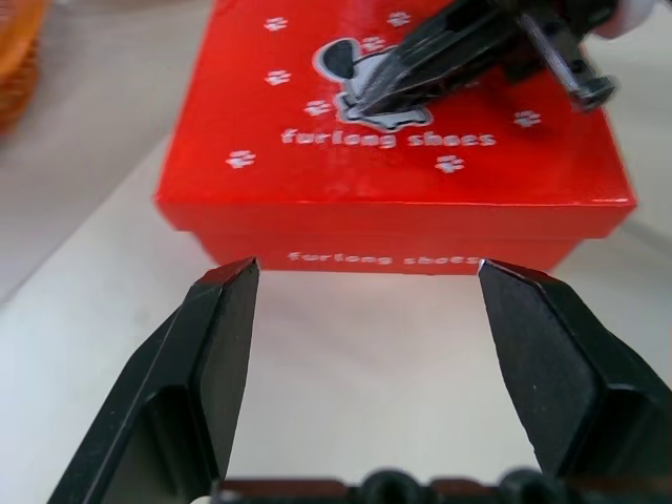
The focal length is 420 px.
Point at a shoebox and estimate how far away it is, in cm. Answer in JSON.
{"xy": [295, 181], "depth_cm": 16.9}
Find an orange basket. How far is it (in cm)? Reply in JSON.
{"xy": [17, 78], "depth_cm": 27.3}
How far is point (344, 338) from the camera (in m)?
0.197
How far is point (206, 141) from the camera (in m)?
0.184
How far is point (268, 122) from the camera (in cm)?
18.6
